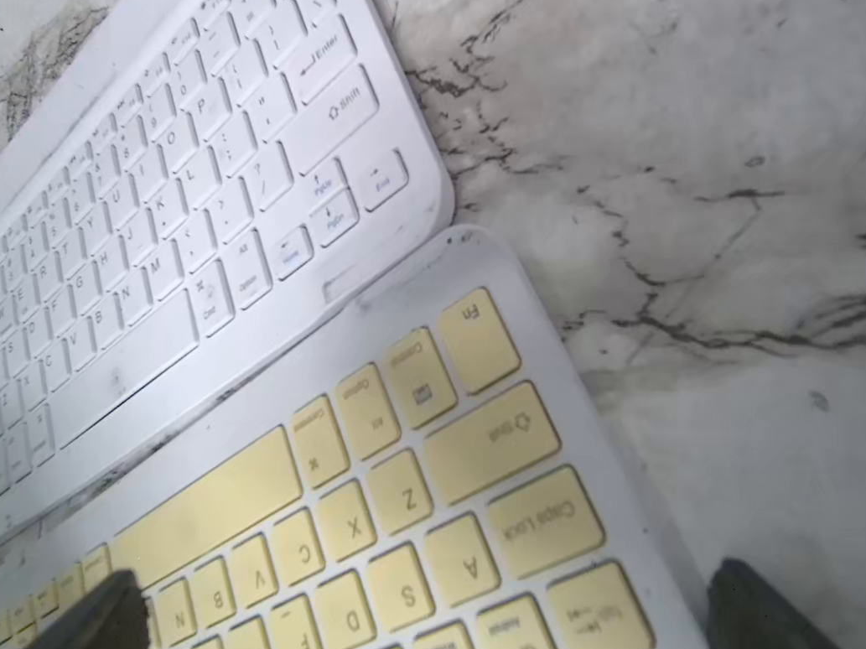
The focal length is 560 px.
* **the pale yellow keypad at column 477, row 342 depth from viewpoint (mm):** 126
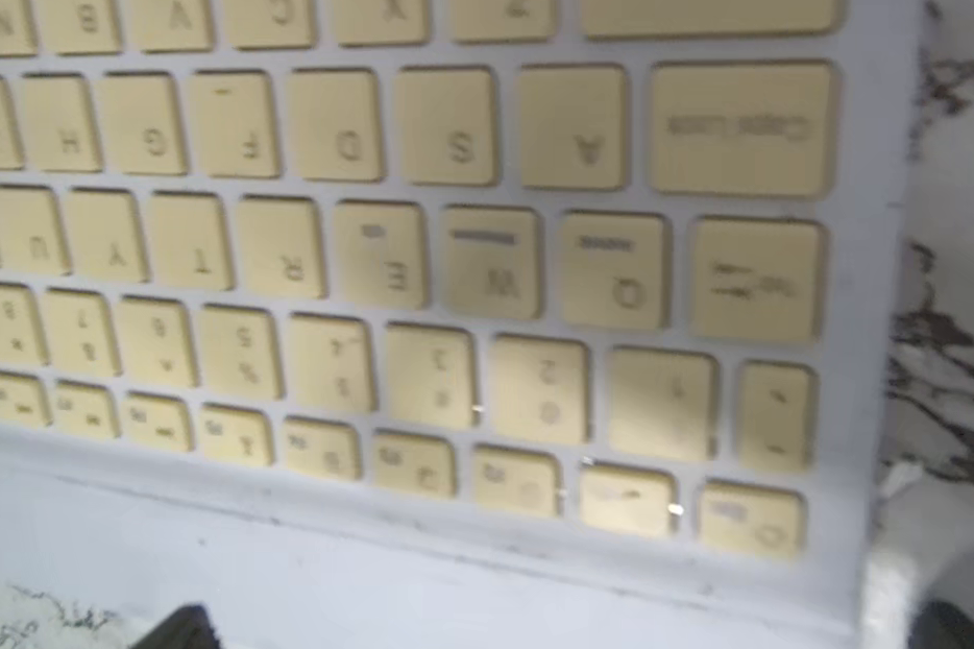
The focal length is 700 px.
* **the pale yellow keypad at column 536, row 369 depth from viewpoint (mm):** 102
